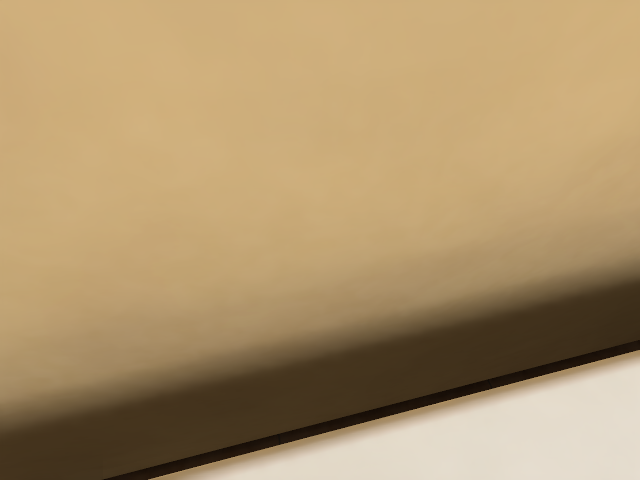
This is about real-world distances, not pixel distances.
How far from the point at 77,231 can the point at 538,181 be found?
1.223 feet

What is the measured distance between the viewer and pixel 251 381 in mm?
516

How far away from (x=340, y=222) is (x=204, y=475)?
228 millimetres

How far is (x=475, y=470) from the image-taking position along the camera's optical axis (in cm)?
23.9

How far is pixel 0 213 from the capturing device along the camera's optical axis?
0.193 meters

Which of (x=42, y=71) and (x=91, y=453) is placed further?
(x=91, y=453)

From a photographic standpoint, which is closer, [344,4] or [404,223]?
[344,4]

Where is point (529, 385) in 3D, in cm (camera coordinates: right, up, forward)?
(18.5, -12.8, 27.8)

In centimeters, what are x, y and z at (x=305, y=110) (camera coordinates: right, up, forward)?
(-0.9, 7.6, 18.6)

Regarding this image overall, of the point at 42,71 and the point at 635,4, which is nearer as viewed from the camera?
the point at 42,71

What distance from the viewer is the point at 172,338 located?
13.94 inches

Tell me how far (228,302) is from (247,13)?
253mm

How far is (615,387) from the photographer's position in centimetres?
27.1

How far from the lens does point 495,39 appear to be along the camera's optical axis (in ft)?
0.585

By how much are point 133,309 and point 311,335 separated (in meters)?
0.221

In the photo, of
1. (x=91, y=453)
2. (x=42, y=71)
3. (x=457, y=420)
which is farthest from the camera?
(x=91, y=453)

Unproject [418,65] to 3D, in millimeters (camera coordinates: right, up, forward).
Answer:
(56, 100, 180)

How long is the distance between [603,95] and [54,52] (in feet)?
1.094

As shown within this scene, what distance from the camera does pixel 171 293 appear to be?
29.1cm

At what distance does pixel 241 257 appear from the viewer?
27.4 centimetres

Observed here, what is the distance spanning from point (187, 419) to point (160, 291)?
1.453 feet

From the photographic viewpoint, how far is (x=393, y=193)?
0.255 meters

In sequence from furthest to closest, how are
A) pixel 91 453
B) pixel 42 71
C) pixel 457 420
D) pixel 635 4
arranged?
pixel 91 453, pixel 457 420, pixel 635 4, pixel 42 71
